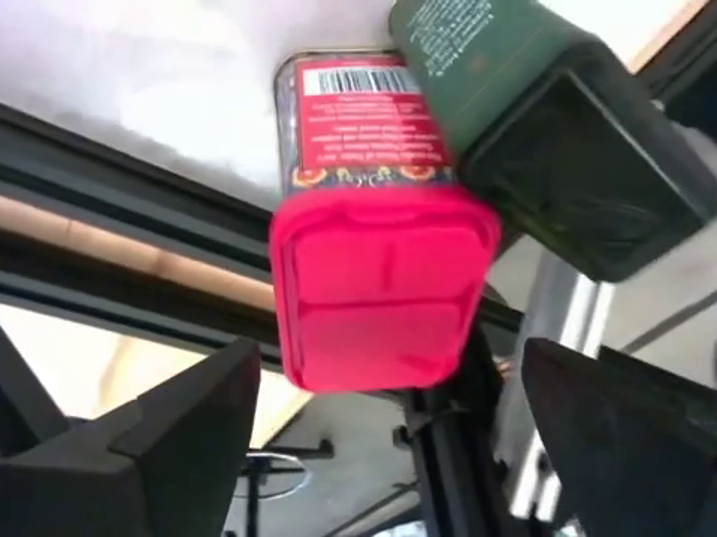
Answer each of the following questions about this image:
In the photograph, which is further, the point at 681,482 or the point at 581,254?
the point at 581,254

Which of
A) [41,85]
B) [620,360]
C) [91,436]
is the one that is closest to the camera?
[91,436]

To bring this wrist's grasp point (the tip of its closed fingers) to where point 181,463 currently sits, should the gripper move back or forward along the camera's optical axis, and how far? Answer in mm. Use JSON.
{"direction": "back", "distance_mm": 42}

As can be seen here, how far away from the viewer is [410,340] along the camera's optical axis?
0.408 feet

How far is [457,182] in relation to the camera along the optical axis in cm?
10.0

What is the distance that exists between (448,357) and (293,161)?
0.218 feet

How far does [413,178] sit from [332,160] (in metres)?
0.018

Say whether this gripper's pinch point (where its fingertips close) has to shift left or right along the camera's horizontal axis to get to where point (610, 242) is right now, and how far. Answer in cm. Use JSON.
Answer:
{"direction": "right", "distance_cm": 4.7}

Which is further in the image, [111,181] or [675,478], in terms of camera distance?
[111,181]

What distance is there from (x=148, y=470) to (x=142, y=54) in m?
0.129

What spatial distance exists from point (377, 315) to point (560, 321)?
0.083 meters

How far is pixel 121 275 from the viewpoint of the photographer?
201mm

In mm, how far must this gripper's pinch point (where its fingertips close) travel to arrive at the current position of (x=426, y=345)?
20

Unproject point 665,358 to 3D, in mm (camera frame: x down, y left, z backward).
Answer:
(60, -205, -323)

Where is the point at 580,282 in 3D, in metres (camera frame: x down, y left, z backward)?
(0.005, -0.074, -0.162)

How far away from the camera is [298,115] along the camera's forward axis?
118 mm

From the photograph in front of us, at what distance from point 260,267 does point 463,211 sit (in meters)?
0.117

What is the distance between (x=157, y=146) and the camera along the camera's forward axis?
0.167 m

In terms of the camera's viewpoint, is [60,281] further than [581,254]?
Yes

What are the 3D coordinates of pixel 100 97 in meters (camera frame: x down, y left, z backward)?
(-0.054, 0.082, -0.151)

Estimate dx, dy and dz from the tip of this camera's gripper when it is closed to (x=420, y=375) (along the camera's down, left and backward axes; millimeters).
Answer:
(10, -9, -27)

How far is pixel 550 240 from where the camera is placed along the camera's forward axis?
10.5cm

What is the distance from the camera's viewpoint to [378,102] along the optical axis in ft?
0.394

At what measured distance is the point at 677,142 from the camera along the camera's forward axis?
93mm

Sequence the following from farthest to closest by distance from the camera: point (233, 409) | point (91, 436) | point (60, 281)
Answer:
point (60, 281) > point (233, 409) > point (91, 436)

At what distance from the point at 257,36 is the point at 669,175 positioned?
11.5cm

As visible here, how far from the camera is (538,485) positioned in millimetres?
158
